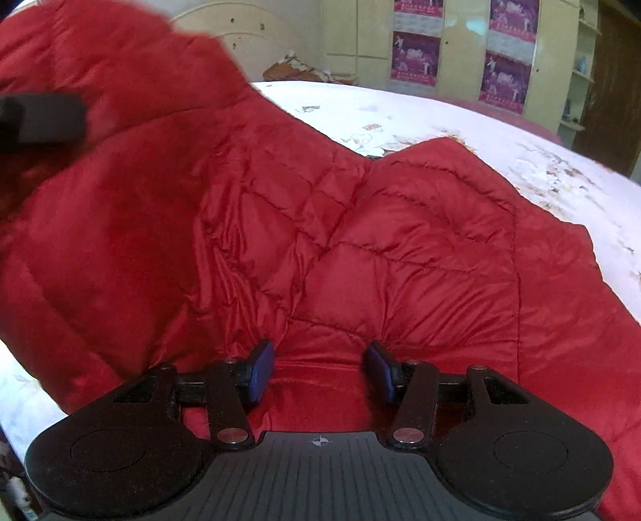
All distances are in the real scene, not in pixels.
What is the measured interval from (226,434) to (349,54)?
9.038ft

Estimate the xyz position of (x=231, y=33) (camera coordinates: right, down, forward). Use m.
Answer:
(-0.481, -1.304, 1.139)

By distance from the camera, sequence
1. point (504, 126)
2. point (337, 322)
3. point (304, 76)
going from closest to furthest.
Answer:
point (337, 322), point (504, 126), point (304, 76)

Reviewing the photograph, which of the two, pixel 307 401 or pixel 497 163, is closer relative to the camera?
pixel 307 401

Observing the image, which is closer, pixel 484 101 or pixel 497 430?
pixel 497 430

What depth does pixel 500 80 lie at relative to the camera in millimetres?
1617

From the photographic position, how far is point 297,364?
130 millimetres

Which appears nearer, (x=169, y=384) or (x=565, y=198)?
(x=169, y=384)

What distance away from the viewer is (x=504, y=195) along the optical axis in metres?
0.226

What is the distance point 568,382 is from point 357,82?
2691 millimetres

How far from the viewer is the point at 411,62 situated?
185.8cm

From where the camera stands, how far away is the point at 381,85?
211.0 cm

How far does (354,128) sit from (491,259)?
32.7 centimetres

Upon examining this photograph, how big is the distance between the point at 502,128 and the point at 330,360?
1.984 ft

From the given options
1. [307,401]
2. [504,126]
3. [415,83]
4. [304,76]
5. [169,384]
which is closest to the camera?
[169,384]

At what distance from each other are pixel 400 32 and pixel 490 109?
989 millimetres

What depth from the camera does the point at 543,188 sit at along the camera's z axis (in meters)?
0.323

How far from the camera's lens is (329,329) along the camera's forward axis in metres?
0.139

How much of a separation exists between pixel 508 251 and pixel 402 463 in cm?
19.1

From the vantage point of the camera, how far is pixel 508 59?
57.38 inches

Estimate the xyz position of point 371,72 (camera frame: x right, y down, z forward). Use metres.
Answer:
(0.428, -1.732, 2.059)

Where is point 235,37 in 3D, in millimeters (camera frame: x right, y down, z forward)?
(-467, -1314, 1180)

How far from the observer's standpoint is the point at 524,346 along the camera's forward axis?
0.134 metres
